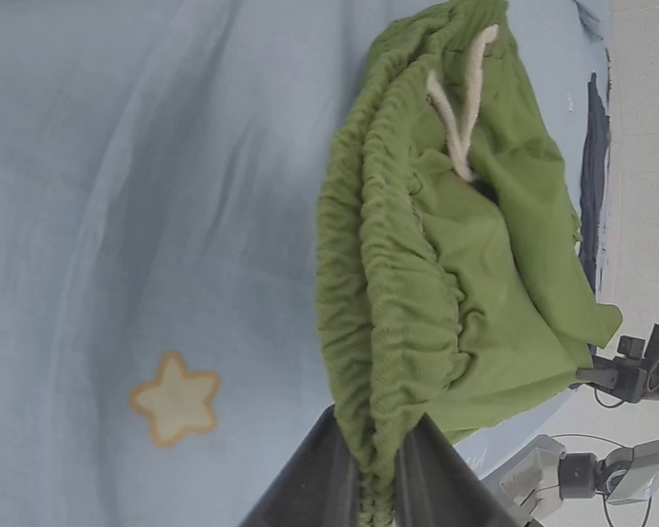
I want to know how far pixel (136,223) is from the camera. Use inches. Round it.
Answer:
Looks like 4 in.
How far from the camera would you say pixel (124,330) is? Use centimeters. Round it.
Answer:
Approximately 10 cm.
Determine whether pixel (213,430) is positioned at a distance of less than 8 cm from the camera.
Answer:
No.
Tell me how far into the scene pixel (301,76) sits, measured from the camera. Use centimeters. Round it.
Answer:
I'd say 13 cm.
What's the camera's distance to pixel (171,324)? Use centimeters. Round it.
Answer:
It's 11 cm away.
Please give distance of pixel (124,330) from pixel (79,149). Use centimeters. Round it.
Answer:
About 6 cm apart.
